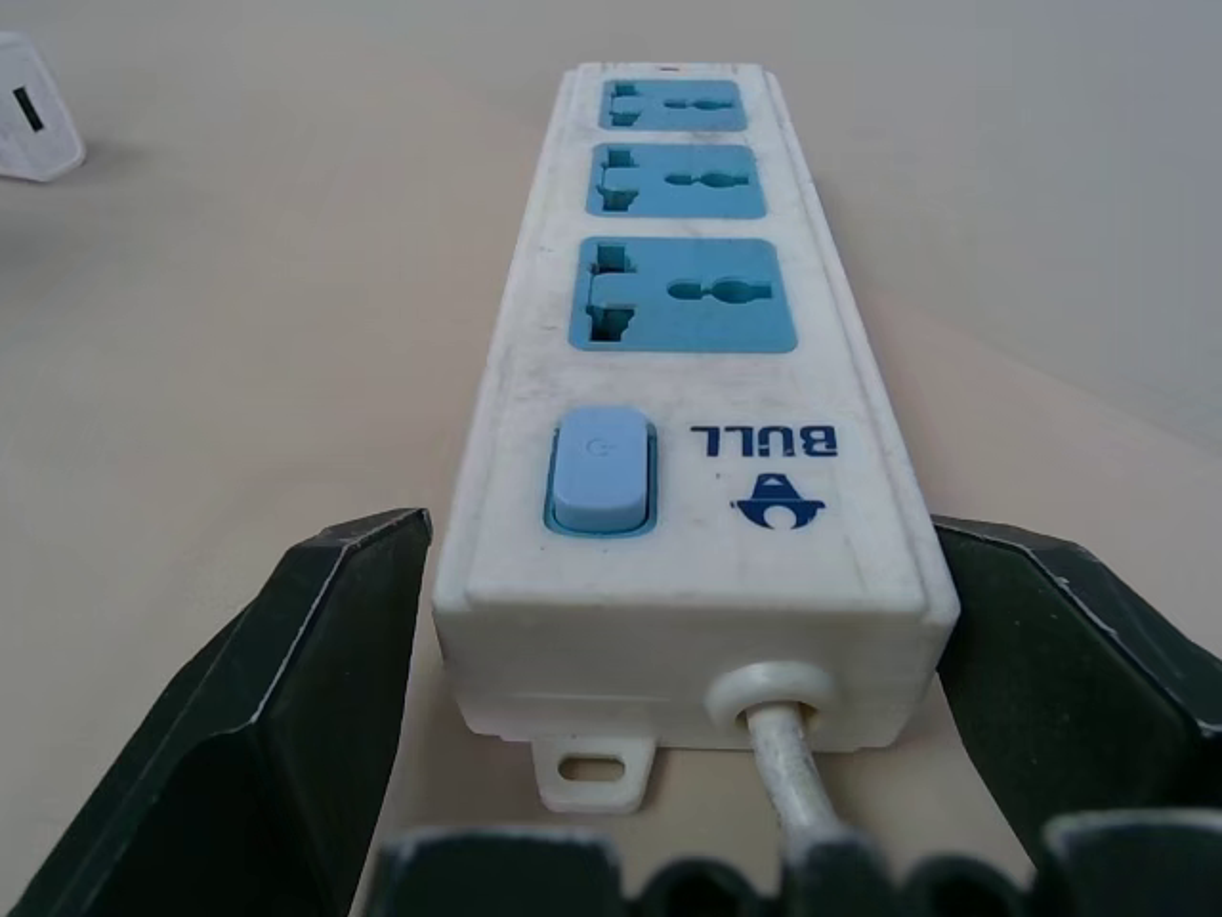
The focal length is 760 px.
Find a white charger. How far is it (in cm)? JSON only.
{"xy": [690, 553], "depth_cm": 8.0}
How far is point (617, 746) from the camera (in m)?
0.092
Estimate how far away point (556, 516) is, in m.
0.083
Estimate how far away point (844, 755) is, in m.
0.103
